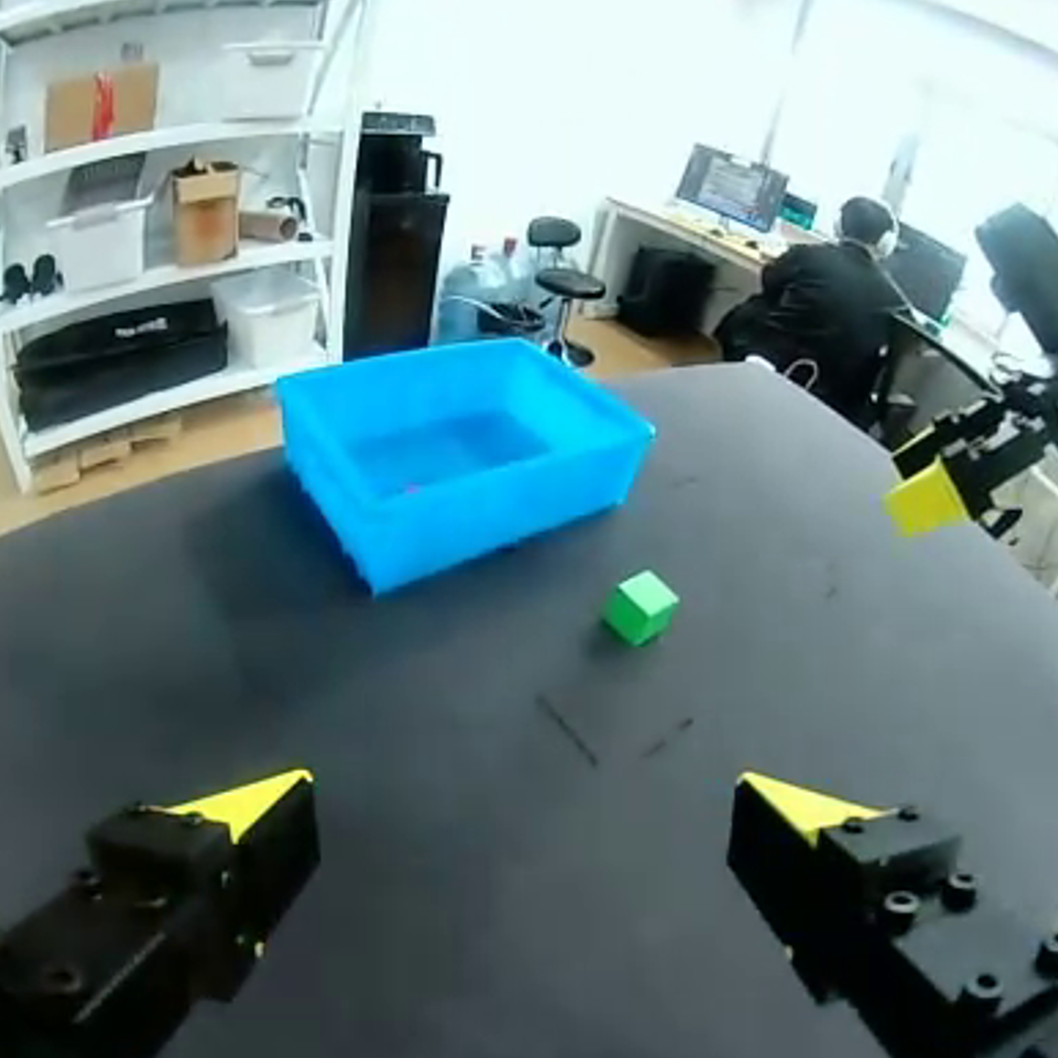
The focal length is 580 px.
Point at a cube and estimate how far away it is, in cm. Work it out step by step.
Location: (640, 604)
Edges: (613, 635), (664, 585)
Size in the image = sqrt((664 - 613)^2 + (635 - 585)^2) = 71 px
Real size ≈ 4.4 cm
Depth = focal length * real size / size in the image = 580 * 4.4 / 71 = 35.9 cm
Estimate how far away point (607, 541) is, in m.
0.415
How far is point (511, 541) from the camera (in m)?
0.390
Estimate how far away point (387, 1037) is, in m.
0.170
